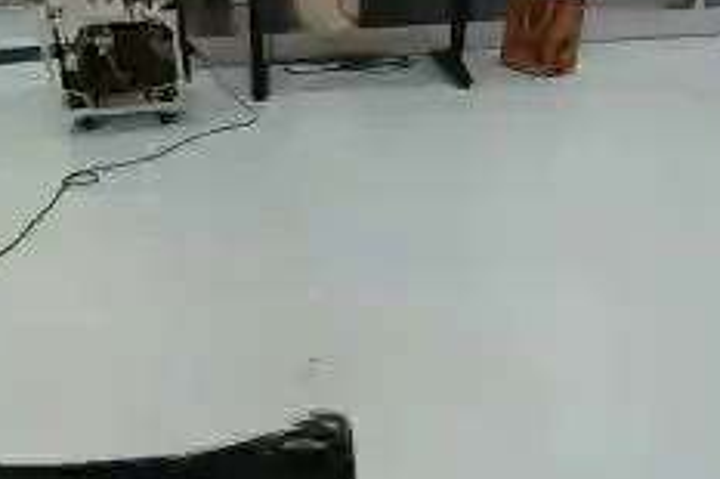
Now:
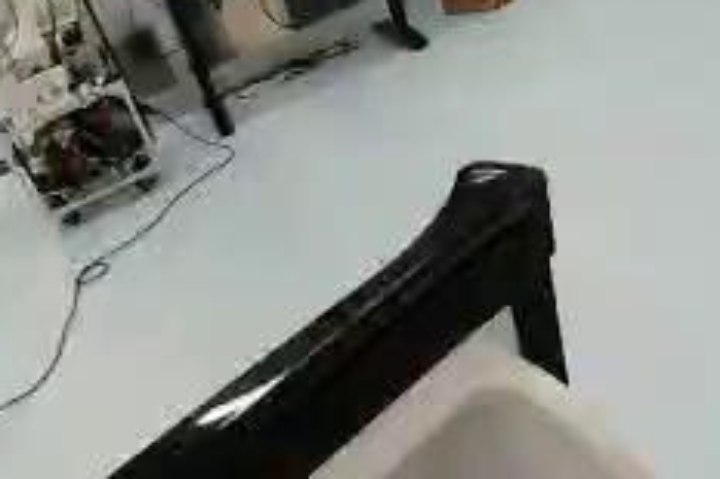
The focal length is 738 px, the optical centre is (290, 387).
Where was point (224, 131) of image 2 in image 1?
[257, 95]
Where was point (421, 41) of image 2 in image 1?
[468, 82]
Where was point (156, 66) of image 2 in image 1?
[221, 11]
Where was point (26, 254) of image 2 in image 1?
[28, 139]
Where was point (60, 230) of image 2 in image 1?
[70, 129]
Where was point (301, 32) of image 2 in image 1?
[363, 31]
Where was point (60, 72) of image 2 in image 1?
out of view
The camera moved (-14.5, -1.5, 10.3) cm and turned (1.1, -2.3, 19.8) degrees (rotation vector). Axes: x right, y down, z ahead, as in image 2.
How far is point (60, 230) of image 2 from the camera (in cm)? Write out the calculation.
Same point in image 1: (70, 129)
Lens distortion: small
Corrected for the turn = (70, 129) rotated by (-1.1, 2.3, -19.8) degrees = (32, 231)
Shift in x = 32 − 60 = -28 px
Pixels from centre = 32 − 290 = -258 px
Depth = (focal length × move right − pixels from centre × move ahead) ÷ shift = (738 × (-14.5) − (-258) × 10.3) ÷ (-28) = (-10701 − (-2657.4)) ÷ (-28) = -8043.6 ÷ (-28) = 287.3 cm
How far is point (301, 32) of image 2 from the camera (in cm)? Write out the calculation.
Same point in image 1: (363, 31)
Lens distortion: small
Corrected for the turn = (363, 31) rotated by (-1.1, 2.3, -19.8) degrees = (270, 39)
Shift in x = 270 − 301 = -31 px
Pixels from centre = 270 − 290 = -20 px
Depth = (focal length × move right − pixels from centre × move ahead) ÷ shift = (738 × (-14.5) − (-20) × 10.3) ÷ (-31) = (-10701 − (-206)) ÷ (-31) = -10495 ÷ (-31) = 338.5 cm
